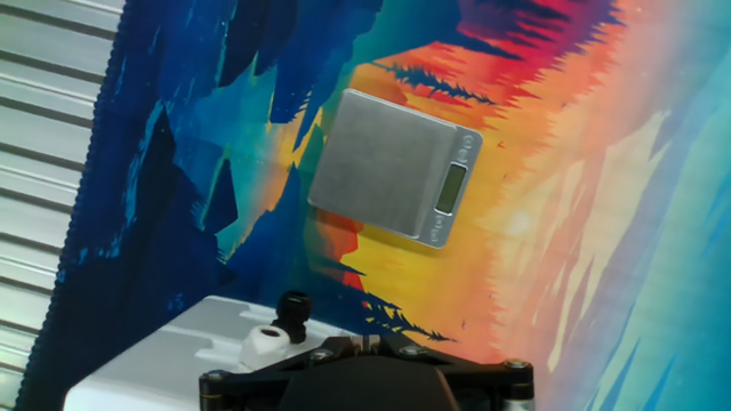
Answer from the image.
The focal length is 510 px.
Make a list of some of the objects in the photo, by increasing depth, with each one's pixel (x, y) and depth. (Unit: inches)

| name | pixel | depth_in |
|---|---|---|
| white plastic box | [161, 372] | 10.8 |
| silver digital scale | [393, 168] | 15.8 |

